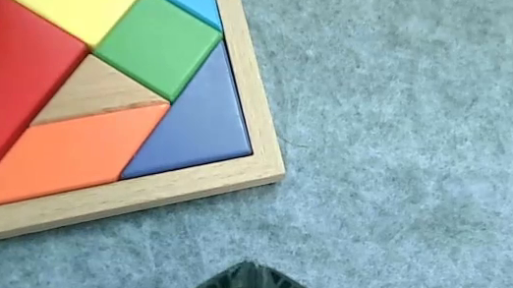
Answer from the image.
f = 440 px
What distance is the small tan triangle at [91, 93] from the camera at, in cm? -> 16 centimetres
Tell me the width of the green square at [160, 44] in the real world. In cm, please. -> 4 centimetres
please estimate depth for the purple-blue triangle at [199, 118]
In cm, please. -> 17 centimetres
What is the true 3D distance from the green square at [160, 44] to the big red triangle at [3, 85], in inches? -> 2 inches
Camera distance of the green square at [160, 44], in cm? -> 17 centimetres
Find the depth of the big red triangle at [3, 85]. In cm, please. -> 16 centimetres
